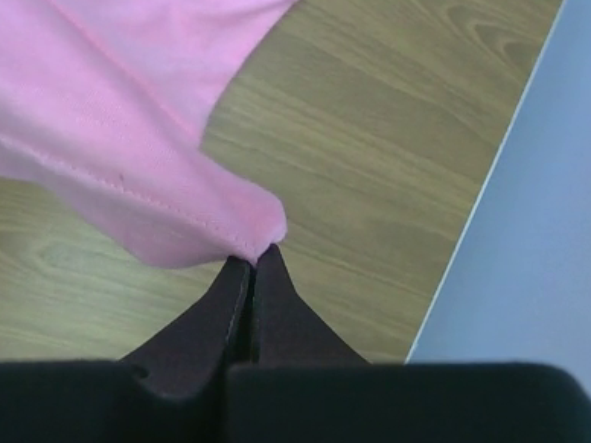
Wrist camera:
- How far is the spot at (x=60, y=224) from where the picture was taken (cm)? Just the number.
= 30.6
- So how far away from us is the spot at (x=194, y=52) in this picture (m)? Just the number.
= 0.306
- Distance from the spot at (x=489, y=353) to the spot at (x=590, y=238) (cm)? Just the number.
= 9.4
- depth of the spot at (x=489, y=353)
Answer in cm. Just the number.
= 38.7
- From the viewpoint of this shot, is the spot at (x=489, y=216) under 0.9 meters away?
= yep
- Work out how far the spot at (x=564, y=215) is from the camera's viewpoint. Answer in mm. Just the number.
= 377
